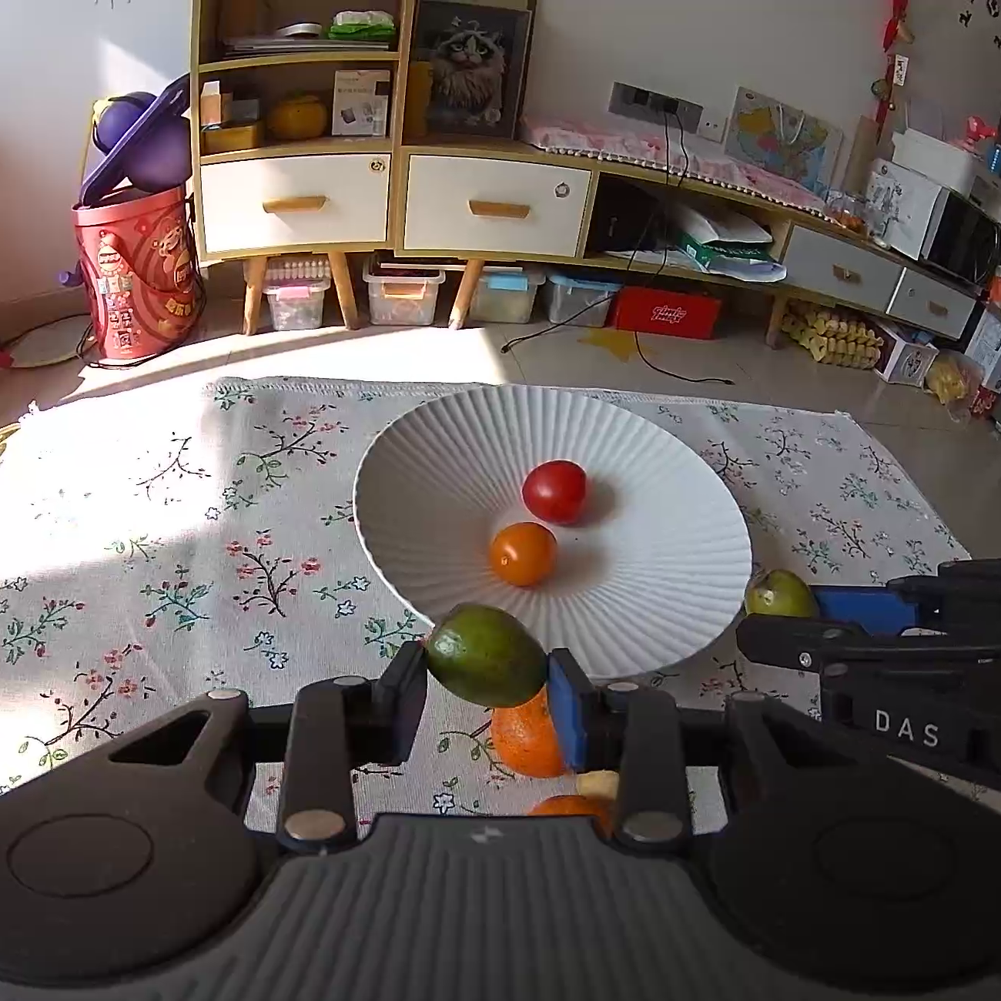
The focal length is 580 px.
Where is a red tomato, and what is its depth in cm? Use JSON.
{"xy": [556, 488], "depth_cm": 31.5}
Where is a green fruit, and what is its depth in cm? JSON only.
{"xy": [483, 654], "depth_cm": 14.3}
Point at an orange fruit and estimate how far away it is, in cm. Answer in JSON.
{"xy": [526, 547], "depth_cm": 28.0}
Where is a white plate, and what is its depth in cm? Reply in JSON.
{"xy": [654, 568], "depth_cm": 30.3}
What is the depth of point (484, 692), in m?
0.143
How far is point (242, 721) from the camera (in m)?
0.086
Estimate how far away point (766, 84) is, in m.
1.054
